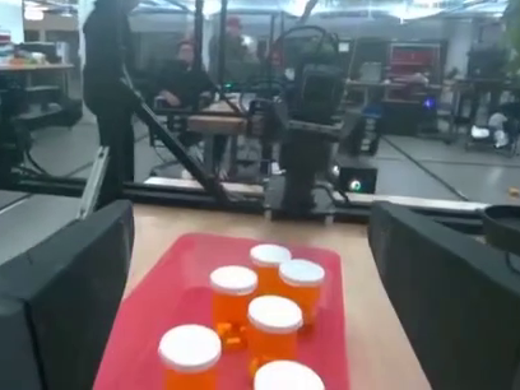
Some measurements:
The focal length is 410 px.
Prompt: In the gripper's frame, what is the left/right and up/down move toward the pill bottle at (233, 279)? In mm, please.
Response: Shift 7 millimeters to the right and 190 millimeters down.

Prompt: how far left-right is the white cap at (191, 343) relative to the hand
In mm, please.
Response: I'd say 27 millimeters to the left.

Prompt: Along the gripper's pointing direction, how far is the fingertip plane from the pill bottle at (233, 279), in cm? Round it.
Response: Roughly 23 centimeters ahead of the tips.

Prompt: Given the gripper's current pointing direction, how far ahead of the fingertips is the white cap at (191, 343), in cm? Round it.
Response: 14 centimeters forward.

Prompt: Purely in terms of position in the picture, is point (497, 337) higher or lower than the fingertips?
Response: In the picture, point (497, 337) appears lower than the fingertips.

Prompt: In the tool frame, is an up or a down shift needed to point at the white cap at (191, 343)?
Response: For pointing at the white cap at (191, 343), the required vertical shift in the tool frame is down.

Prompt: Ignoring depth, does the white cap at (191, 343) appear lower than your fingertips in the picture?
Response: Yes.

